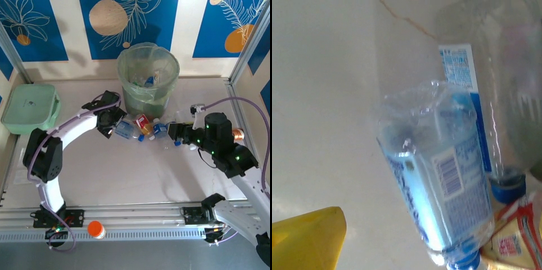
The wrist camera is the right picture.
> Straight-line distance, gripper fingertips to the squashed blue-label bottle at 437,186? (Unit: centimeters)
3.1 cm
